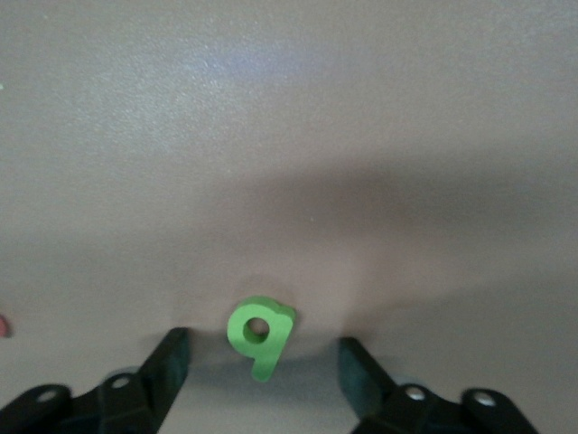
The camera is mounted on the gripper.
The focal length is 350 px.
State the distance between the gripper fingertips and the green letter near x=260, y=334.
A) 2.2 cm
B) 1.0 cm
A) 2.2 cm
